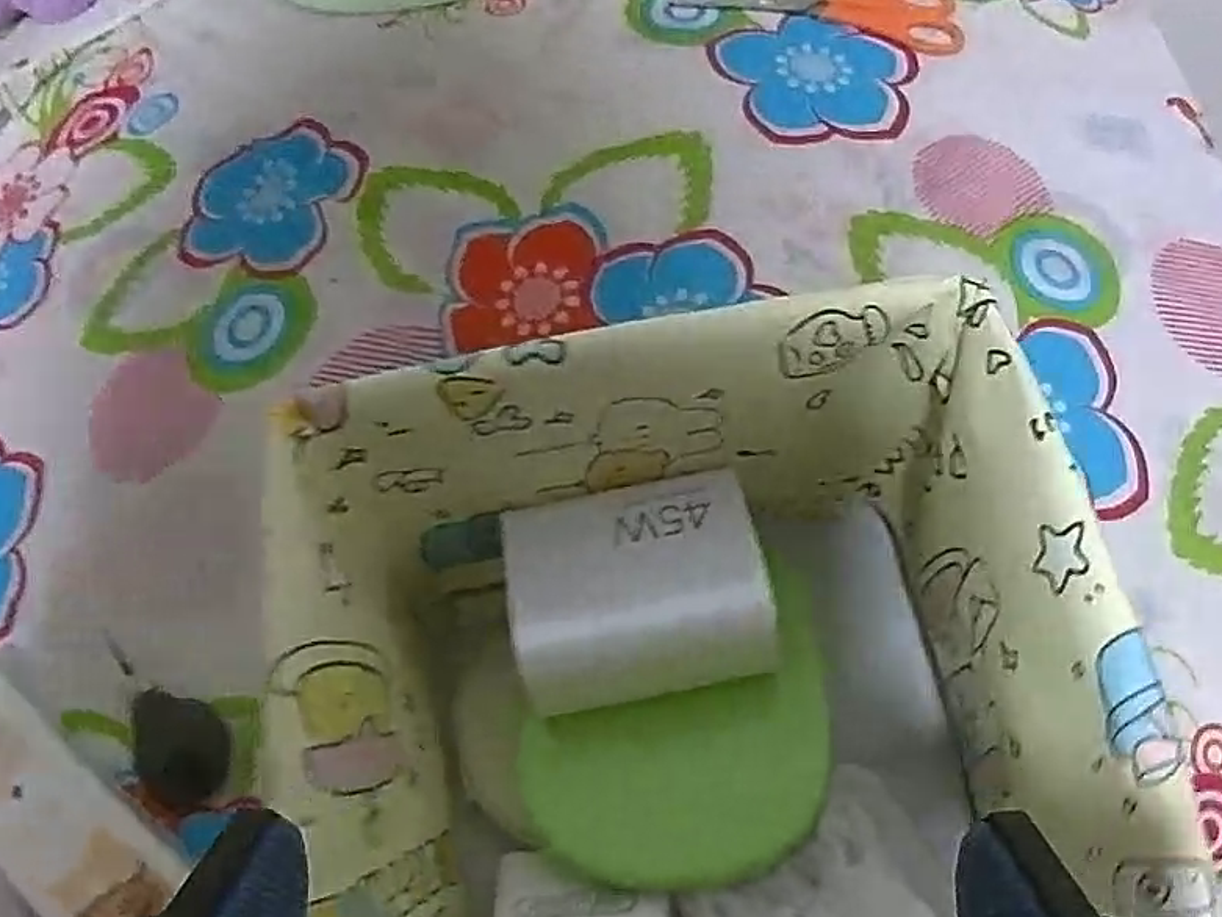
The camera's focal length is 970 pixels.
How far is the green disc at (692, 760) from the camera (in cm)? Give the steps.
Real size ≈ 7.5 cm
Edge pixels: (552, 858), (825, 669)
Size in the image = sqrt((825 - 552)^2 + (858 - 669)^2) = 332 px
Depth = focal length * real size / size in the image = 970 * 7.5 / 332 = 21.9 cm
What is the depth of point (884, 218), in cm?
31.6
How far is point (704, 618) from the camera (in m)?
0.204
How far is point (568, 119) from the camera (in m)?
0.344
